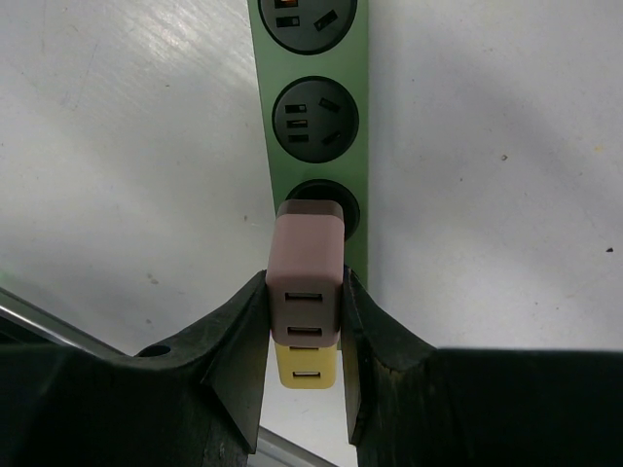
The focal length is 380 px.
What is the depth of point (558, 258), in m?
0.217
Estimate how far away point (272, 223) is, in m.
0.223
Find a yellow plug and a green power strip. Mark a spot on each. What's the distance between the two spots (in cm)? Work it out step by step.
Yellow plug: at (306, 369), depth ≈ 16.6 cm
Green power strip: at (343, 63), depth ≈ 14.9 cm
Difference in the image plane ≈ 12.7 cm
Depth difference = 16.6 - 14.9 = 1.7 cm
Distance = sqrt(difference in the image plane^2 + depth difference^2) = sqrt(12.7^2 + 1.7^2) = 12.8 cm
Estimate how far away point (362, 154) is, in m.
0.167
